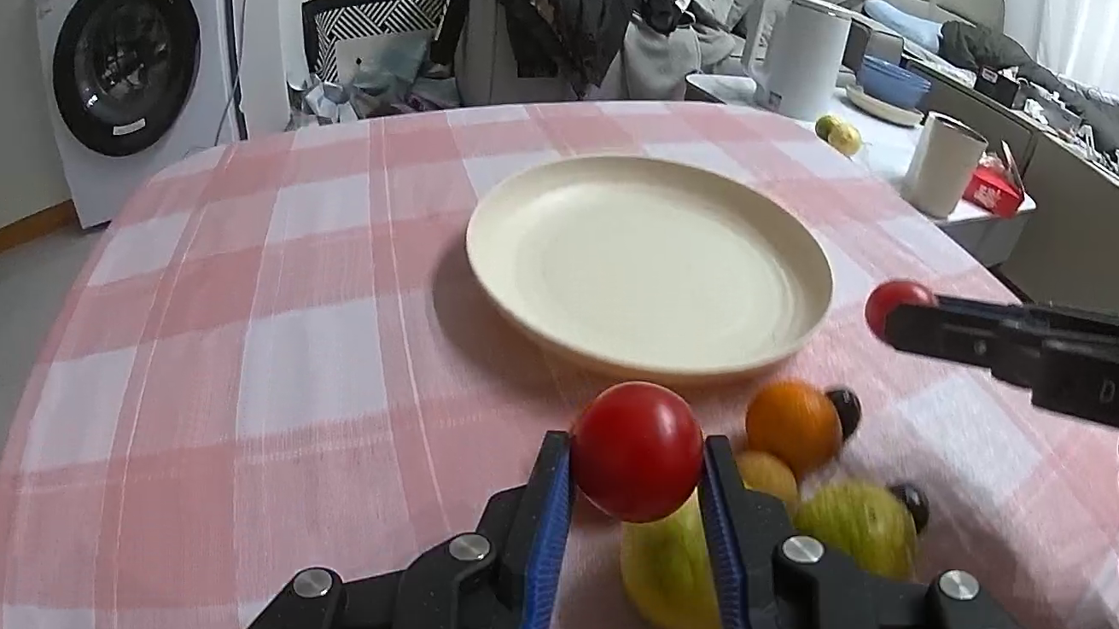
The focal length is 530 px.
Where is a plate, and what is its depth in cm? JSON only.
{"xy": [643, 268], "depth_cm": 33.3}
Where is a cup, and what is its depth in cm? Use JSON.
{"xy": [947, 156], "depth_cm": 70.0}
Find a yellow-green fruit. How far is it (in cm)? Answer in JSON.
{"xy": [856, 518], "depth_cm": 15.5}
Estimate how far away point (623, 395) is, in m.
0.119
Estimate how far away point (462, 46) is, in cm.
141.7
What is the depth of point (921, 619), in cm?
6.3
